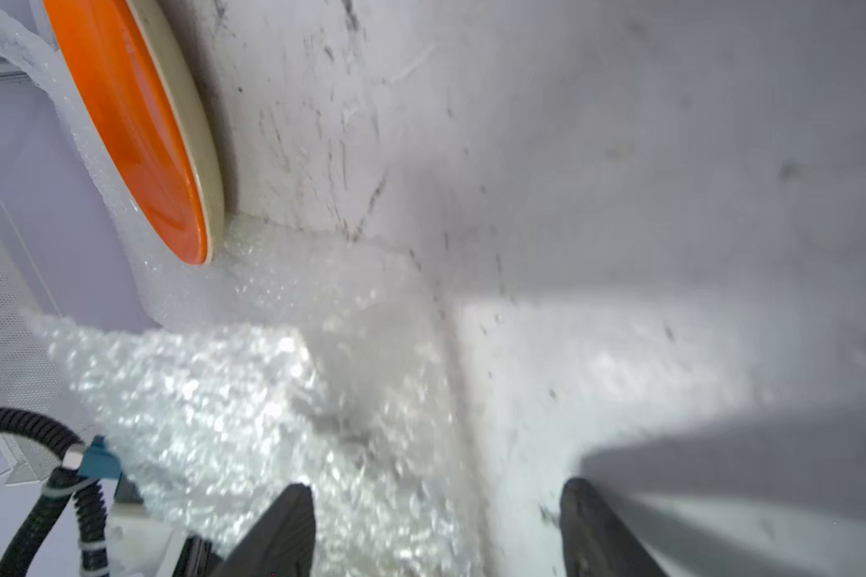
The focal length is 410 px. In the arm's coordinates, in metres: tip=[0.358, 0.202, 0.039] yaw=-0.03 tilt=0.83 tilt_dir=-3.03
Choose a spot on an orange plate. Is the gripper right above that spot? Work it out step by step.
Orange plate: at (119, 94)
Spot straight below the gripper: (510, 434)
Offset right in the image ~ -0.254 m
Offset up in the image ~ 0.048 m
Image right, in the arm's axes = (cos(yaw), sin(yaw)) = (cos(-0.03), sin(-0.03)) = (1.000, -0.030)
Image up, in the arm's axes = (-sin(yaw), cos(yaw)) = (0.030, 1.000)
Move = offset right * image right + offset up * image up = -0.254 * (1.000, -0.030) + 0.048 * (0.030, 1.000) = (-0.253, 0.056) m
New position = tip + move = (0.358, 0.202) + (-0.253, 0.056) = (0.105, 0.258) m
Distance to move = sqrt((-0.253)**2 + 0.056**2) = 0.259 m
Lined up (within 0.02 m)? 0.259 >= 0.02, so no
